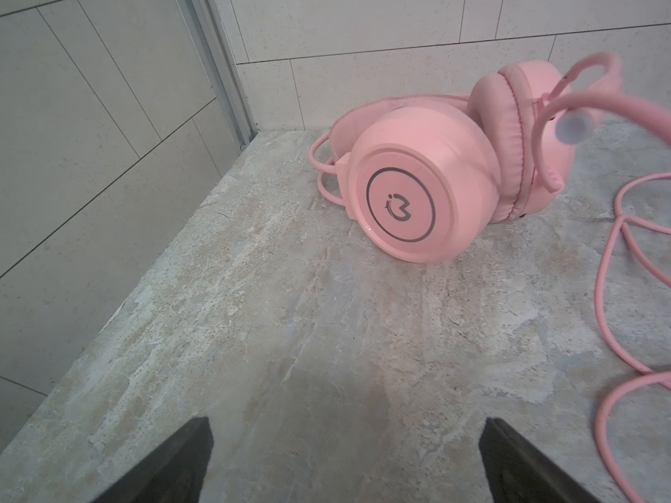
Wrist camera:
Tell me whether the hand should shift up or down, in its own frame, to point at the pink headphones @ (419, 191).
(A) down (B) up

(B)

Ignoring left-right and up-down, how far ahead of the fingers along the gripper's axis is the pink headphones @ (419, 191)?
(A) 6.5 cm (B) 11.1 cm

(B)

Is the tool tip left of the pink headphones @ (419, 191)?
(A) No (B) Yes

(B)

